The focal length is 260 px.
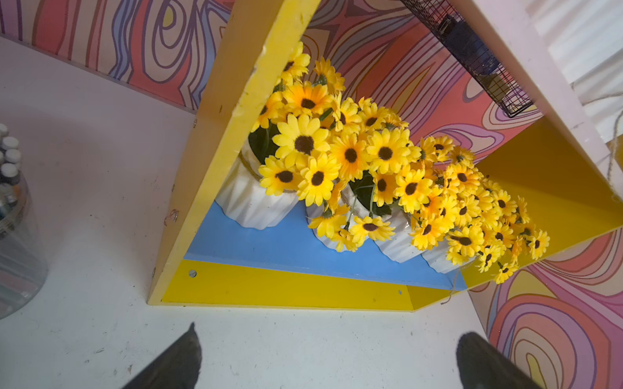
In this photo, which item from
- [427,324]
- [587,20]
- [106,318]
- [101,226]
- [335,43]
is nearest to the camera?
[587,20]

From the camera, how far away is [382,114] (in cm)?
26.9

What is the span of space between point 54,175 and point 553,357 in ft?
3.434

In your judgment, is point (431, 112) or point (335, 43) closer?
point (335, 43)

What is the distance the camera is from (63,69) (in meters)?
0.441

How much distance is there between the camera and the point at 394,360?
48.2cm

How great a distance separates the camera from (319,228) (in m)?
0.226

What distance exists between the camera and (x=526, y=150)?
0.450m

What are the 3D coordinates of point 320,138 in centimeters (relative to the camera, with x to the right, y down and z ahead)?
(0.7, -3.9, 19.5)

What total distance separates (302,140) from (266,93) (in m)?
0.067

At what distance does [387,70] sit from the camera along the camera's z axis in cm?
56.4

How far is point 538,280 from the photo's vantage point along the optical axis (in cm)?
67.4

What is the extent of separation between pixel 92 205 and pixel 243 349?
26.6 cm

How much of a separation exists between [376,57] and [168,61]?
40.0 centimetres

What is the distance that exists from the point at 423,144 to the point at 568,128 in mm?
157

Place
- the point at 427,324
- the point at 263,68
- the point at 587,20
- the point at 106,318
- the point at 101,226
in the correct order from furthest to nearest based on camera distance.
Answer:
the point at 427,324 > the point at 101,226 > the point at 106,318 > the point at 587,20 > the point at 263,68

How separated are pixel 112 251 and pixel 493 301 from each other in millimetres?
925

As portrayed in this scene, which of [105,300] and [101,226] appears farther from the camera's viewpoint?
[101,226]

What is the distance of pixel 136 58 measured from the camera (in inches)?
18.99

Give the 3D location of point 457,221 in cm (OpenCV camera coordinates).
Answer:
(17.5, 3.0, 30.1)

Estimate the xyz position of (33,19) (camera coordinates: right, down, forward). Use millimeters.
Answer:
(-416, -246, 423)

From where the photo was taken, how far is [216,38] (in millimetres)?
477

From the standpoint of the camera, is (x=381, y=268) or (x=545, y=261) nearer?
(x=381, y=268)
